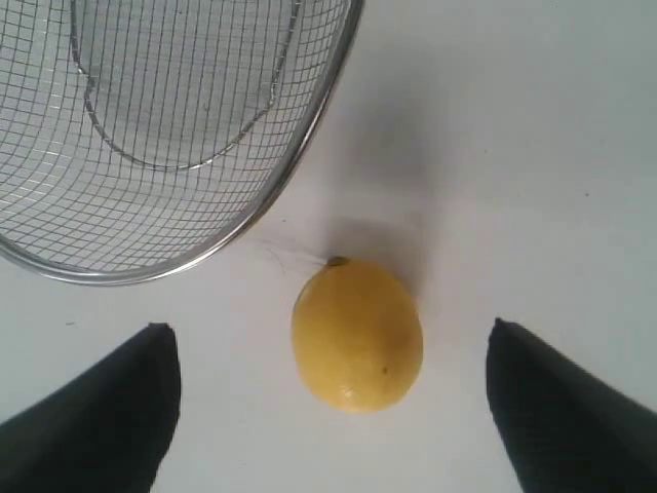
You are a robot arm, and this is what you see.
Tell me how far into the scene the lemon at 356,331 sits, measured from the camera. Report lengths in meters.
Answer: roughly 0.206 meters
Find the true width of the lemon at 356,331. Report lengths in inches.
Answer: roughly 2.2 inches
